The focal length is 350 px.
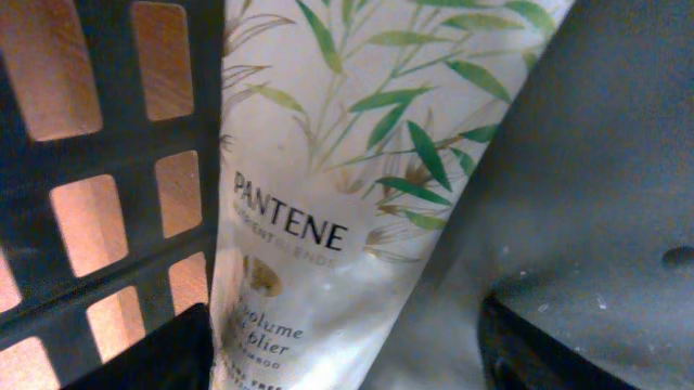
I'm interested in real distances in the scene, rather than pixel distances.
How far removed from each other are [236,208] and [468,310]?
0.223ft

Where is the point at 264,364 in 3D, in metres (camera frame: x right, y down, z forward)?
(-0.021, 0.043, 0.089)

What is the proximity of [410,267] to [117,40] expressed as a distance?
81 mm

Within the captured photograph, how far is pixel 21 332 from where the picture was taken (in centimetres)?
8.1

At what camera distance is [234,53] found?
7.6 cm

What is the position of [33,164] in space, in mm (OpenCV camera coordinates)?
(-64, -6, 70)

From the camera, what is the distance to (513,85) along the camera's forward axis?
0.066m

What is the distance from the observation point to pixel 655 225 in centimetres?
6.8

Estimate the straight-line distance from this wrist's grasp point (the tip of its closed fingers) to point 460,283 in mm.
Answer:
33

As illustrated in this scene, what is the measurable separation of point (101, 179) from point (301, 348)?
0.204ft

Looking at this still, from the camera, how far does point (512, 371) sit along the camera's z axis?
76mm

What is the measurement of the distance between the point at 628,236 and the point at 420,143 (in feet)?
0.156

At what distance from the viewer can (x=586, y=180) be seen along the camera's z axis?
0.071m

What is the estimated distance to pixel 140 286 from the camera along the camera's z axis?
103mm

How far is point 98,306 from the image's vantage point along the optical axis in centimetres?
9.4

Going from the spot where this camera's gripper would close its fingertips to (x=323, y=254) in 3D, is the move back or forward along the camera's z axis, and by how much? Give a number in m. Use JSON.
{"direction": "back", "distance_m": 0.019}

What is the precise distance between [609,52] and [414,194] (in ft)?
0.139

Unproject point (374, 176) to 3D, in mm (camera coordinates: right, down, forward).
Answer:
(5, -4, 70)

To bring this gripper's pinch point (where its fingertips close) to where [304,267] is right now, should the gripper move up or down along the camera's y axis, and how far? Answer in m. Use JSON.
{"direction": "up", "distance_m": 0.018}

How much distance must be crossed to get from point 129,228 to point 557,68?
106 millimetres

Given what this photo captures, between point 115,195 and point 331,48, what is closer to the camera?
point 331,48

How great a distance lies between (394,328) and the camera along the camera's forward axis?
0.114 metres

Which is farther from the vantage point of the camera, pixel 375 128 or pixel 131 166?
pixel 131 166

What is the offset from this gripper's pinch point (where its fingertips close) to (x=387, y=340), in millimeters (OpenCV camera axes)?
(14, 15, 22)
